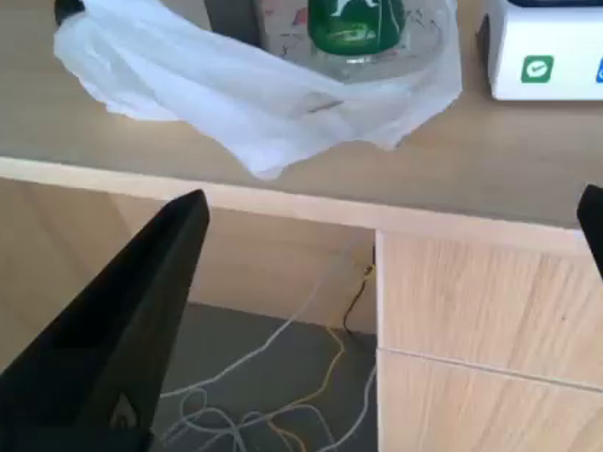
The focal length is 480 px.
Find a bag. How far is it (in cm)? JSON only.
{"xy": [168, 72], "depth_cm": 22.4}
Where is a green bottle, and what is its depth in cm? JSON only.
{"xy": [356, 3], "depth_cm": 31.5}
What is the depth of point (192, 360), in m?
1.26
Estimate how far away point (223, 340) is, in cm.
128.7
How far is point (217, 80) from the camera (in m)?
0.23
